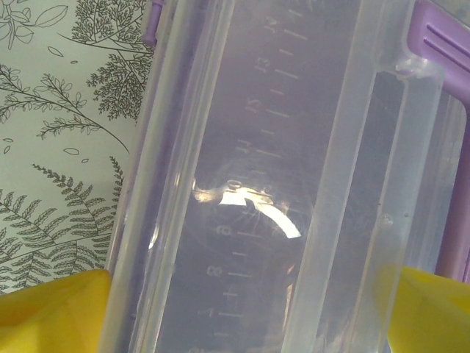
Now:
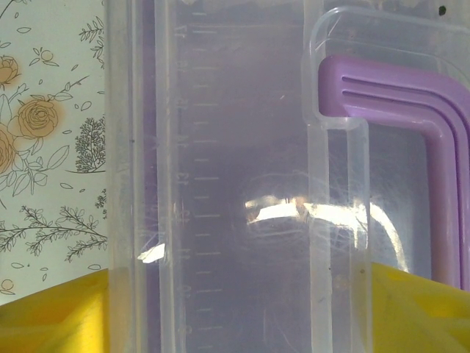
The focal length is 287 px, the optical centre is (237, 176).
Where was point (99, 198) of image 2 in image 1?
[93, 75]
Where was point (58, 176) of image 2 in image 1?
[47, 38]
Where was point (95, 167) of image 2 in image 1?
[95, 40]
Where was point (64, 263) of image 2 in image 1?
[36, 139]
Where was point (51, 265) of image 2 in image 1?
[19, 137]
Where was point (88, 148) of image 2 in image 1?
[91, 17]
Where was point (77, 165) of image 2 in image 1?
[73, 31]
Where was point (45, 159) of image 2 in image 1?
[34, 13]
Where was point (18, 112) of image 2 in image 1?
out of view
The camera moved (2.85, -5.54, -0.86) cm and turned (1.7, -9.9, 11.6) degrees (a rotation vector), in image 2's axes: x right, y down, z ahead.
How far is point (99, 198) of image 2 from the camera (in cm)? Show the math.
In image 1: (93, 75)
Lens distortion: small
Corrected for the turn = (93, 75) rotated by (-1.7, 9.9, -11.6) degrees = (137, 115)
Disparity in y = 115 - 198 = -83 px
Pixels from centre = 115 - 176 = -61 px
Depth = (focal length * move down - pixels from centre * move ahead) / disparity = (287 * (-5.54) - (-61) * (-0.86)) / (-83) = (-1589.98 - 52.46) / (-83) = -1642.44 / (-83) = 19.8 cm
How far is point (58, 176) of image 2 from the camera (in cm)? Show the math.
In image 1: (47, 38)
Lens distortion: small
Corrected for the turn = (47, 38) rotated by (-1.7, 9.9, -11.6) degrees = (93, 93)
Disparity in y = 93 - 176 = -83 px
Pixels from centre = 93 - 176 = -83 px
Depth = (focal length * move down - pixels from centre * move ahead) / disparity = (287 * (-5.54) - (-83) * (-0.86)) / (-83) = (-1589.98 - 71.38) / (-83) = -1661.36 / (-83) = 20.0 cm
